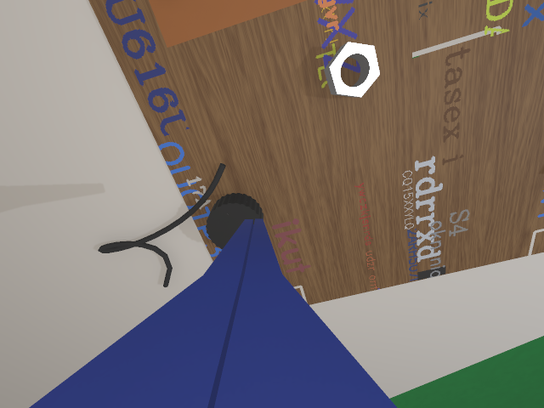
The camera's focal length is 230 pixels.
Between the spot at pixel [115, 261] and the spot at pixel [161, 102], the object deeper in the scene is the spot at pixel [115, 261].
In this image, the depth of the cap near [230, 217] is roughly 20 cm.
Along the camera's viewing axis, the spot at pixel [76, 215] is 22 cm out.
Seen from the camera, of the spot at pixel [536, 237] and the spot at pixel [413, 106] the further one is the spot at pixel [536, 237].
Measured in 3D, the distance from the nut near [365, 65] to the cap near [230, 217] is 16 cm.
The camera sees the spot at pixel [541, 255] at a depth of 26 cm.
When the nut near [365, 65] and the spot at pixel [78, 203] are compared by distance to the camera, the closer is the nut near [365, 65].
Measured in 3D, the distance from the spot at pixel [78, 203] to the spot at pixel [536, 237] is 47 cm.
